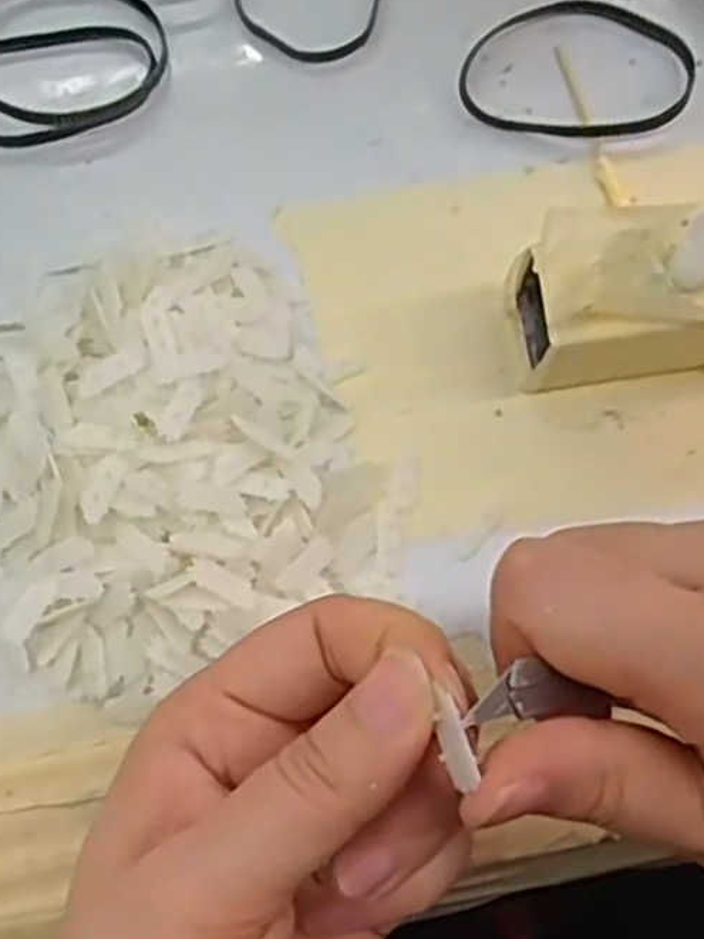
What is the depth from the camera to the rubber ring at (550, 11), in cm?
30.9
